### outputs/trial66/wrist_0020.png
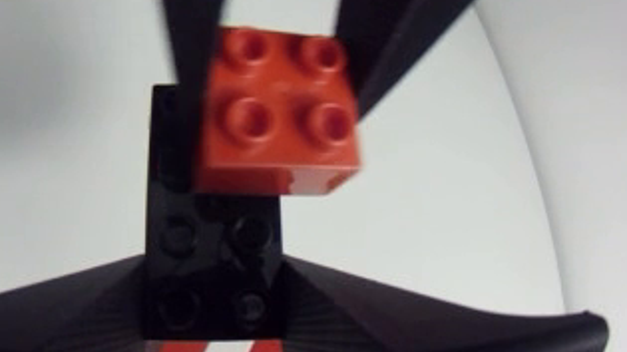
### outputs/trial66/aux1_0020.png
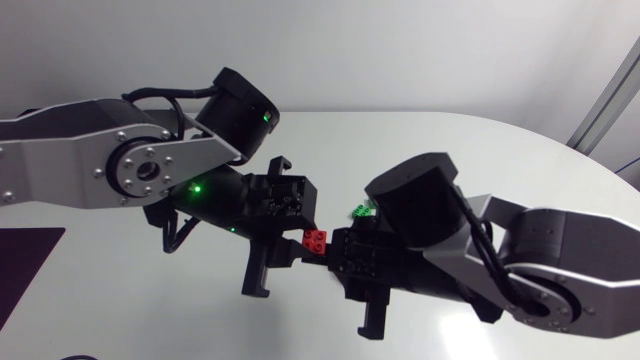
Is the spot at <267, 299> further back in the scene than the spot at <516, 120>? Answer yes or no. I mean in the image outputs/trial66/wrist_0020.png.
no
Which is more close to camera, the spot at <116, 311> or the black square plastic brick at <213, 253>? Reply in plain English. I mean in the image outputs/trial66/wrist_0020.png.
The spot at <116, 311> is in front.
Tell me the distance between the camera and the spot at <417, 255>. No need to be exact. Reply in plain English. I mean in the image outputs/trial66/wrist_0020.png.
Close to 39 centimeters.
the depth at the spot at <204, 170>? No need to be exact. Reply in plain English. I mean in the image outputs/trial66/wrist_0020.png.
8 centimeters from the camera.
